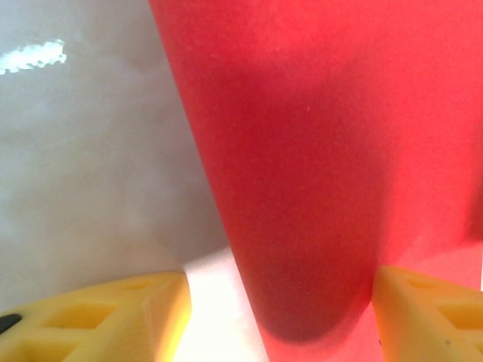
Project the fingertip-to-red paper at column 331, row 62 vector onto the approach axis: how long is it? In metres, please. Answer in a sentence. Answer: The fingertips would draw level with the red paper after a forward move of 0.009 metres.
Exercise: find the lateral displacement from the fingertips to the red paper. In metres, please. Answer in a sentence. Answer: Taken left-right from the claw, the red paper is located 0.012 metres right.
Point the gripper at the red paper: going by the camera picture, up or down? Answer in a sentence. Answer: In image space, the end effector points at the red paper after moving up.
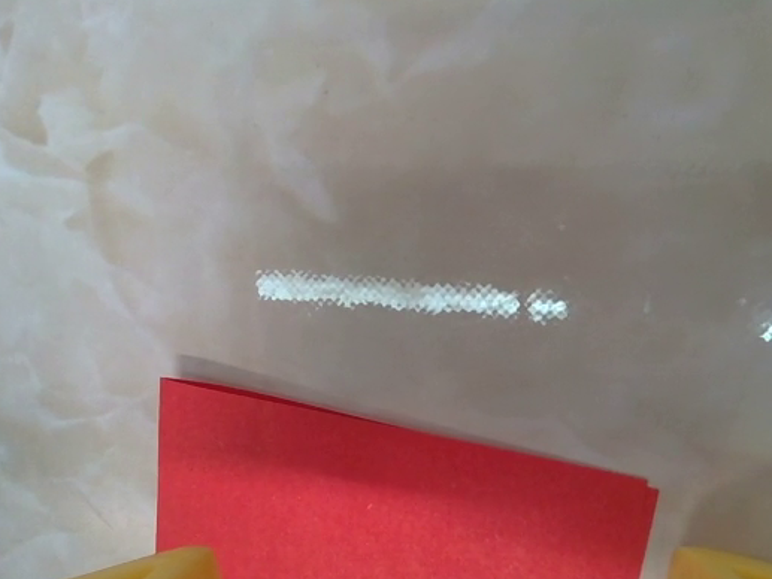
Project the fingertip-to-red paper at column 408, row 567 vector onto the approach axis: how long is it? In metres, please. Answer in a sentence. Answer: The fingertips would draw level with the red paper after a forward move of 0.014 metres.
Exercise: find the lateral displacement from the fingertips to the red paper. In metres, please. Answer in a sentence. Answer: Taken left-right from the claw, the red paper is located 0.007 metres left.
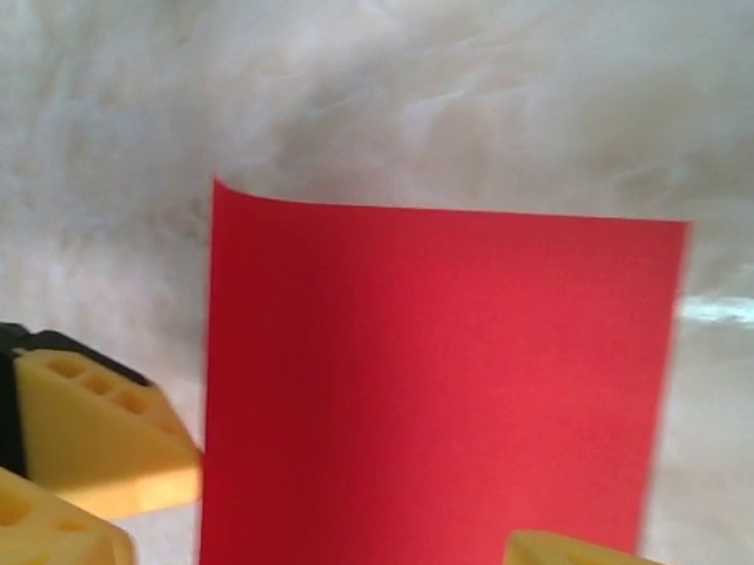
Project the fingertip-to-red paper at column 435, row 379 vector onto the approach axis: how long is it? In metres, please. Answer in a sentence. Answer: The fingertips would draw level with the red paper after a forward move of 0.081 metres.
Exercise: find the lateral displacement from the fingertips to the red paper. In metres, please. Answer in a sentence. Answer: Taken left-right from the claw, the red paper is located 0.034 metres right.
